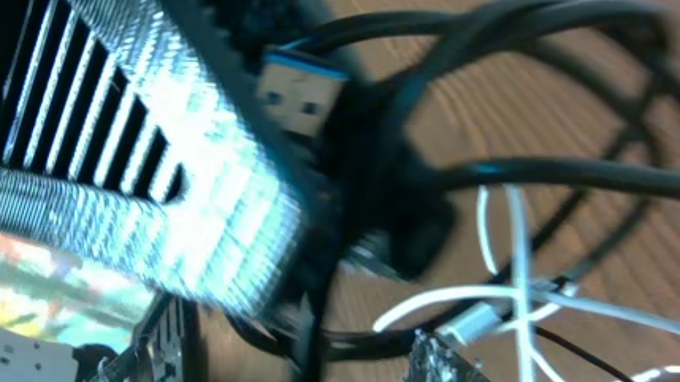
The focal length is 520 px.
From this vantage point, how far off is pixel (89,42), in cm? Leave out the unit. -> 7.0
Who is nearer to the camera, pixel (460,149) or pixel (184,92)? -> pixel (184,92)
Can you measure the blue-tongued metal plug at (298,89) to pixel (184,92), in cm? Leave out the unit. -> 3.1
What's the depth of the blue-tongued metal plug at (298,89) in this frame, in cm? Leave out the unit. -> 9.0
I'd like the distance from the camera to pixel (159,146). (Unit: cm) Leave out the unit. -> 6.6
